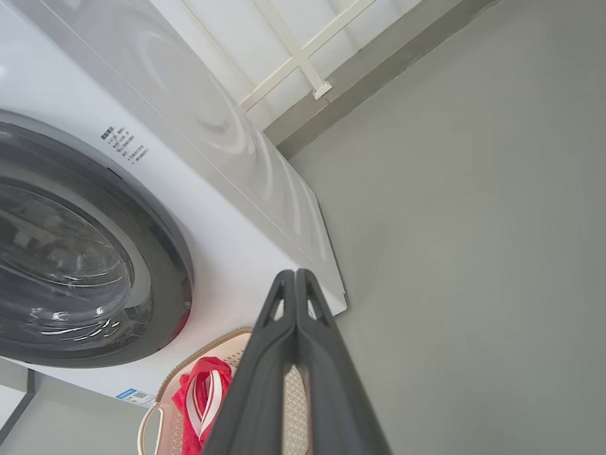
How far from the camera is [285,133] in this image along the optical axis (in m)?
1.118

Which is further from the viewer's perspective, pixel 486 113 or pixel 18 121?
pixel 486 113

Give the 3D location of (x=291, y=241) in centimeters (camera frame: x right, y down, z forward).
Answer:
(-2.1, 2.3, 53.0)

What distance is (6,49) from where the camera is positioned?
0.277 meters

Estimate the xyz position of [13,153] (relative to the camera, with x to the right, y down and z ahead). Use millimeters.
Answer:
(-304, -77, 305)

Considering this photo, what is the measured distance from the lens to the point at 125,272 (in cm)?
47.2

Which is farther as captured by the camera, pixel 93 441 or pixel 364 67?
pixel 364 67

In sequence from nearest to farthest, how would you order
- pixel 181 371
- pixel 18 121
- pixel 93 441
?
pixel 18 121 < pixel 181 371 < pixel 93 441

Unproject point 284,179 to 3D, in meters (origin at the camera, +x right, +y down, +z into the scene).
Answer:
(-0.045, -0.106, 0.700)

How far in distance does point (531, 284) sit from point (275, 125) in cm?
99.0

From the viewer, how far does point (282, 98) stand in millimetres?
1173

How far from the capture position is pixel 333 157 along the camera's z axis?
3.167ft

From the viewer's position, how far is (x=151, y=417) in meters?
0.562

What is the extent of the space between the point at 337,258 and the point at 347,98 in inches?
24.42

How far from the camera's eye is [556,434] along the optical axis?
0.336 m

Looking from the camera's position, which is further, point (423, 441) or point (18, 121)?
point (423, 441)

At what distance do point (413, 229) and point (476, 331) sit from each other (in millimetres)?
221

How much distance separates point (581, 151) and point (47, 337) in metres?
0.926

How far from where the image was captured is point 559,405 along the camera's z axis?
0.350 metres

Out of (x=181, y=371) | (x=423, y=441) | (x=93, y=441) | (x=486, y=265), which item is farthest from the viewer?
(x=93, y=441)

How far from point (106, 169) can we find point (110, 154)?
20 millimetres

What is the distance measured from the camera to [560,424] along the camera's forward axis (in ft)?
1.112

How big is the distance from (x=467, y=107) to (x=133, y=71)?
68.2cm
